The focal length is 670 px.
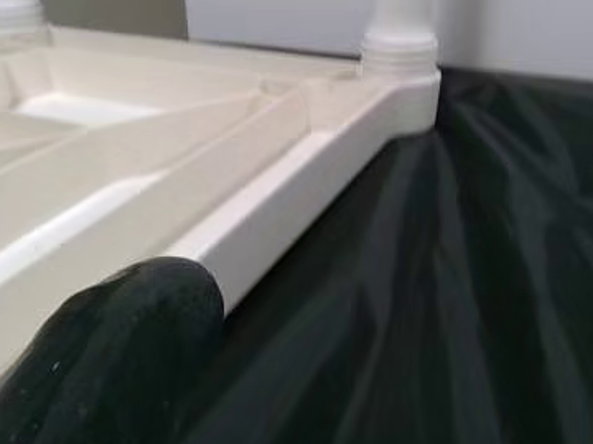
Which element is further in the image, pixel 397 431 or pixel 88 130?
pixel 88 130

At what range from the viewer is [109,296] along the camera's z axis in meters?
0.08

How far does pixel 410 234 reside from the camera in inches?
12.80

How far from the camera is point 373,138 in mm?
396

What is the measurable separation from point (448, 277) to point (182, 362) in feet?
0.72

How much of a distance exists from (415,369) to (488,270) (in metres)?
0.08

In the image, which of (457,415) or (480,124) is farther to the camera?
(480,124)

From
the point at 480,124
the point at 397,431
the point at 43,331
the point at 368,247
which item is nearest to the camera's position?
the point at 43,331

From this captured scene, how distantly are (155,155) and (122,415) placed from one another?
330mm

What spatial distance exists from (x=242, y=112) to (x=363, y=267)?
0.502 ft

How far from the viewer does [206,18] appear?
2.141ft

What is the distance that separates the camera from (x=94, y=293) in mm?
84

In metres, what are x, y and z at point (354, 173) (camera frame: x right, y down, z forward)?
(0.033, -0.028, 0.374)

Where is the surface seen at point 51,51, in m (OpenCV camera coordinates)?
(-0.187, -0.132, 0.524)

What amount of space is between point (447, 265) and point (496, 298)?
0.03 m

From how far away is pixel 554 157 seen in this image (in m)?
0.42

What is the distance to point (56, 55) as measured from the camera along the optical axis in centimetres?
52.2

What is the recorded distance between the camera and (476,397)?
224 mm

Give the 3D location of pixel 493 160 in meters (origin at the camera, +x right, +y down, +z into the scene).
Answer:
(0.125, -0.039, 0.413)

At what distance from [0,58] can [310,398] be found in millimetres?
405

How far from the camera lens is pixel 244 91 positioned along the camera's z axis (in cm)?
45.4

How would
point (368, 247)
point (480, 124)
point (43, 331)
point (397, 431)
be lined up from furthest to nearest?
point (480, 124) > point (368, 247) > point (397, 431) > point (43, 331)
